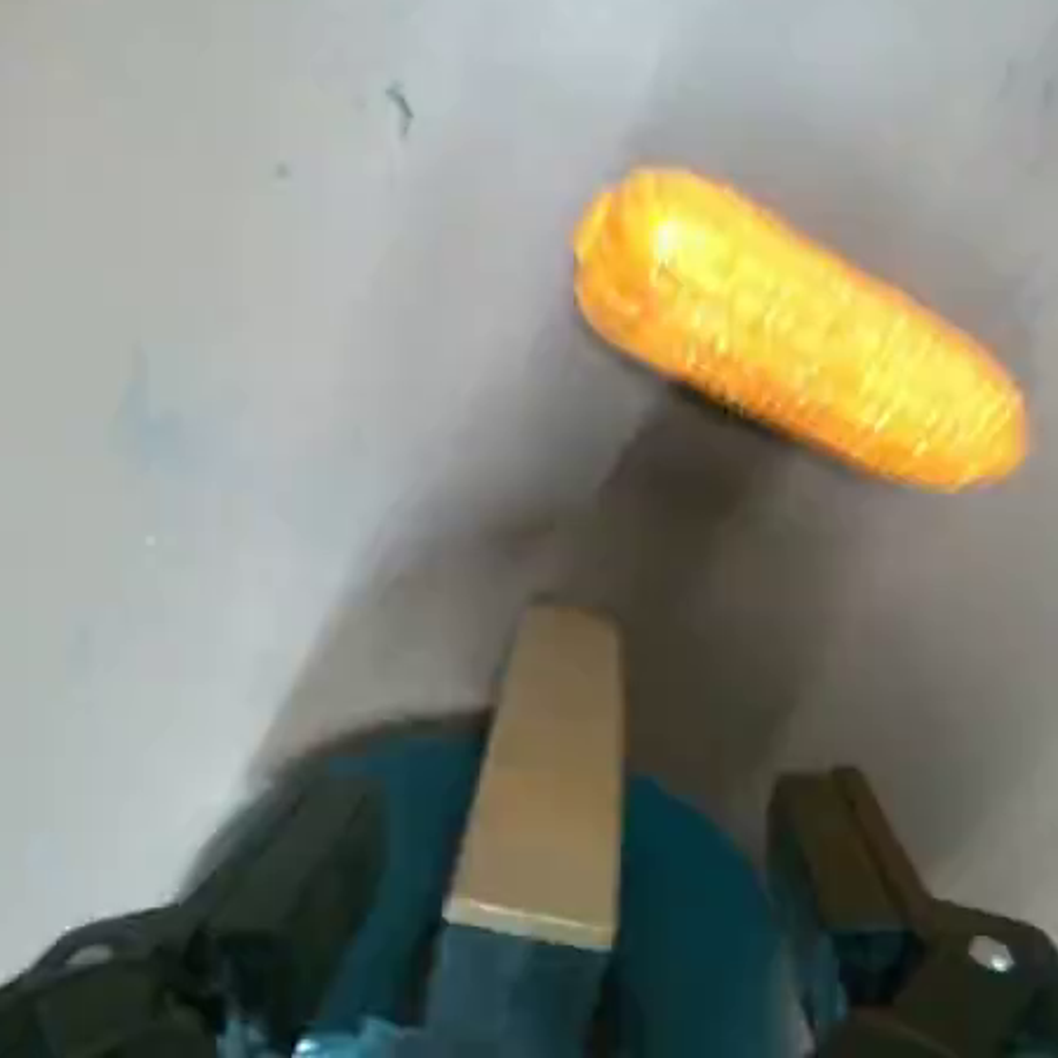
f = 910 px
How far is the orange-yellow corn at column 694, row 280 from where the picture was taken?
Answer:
Around 21.0 centimeters.
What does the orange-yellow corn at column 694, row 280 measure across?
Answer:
About 4.3 centimeters, judging by the image.
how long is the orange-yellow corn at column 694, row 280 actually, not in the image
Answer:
My estimate is 13.2 centimeters.
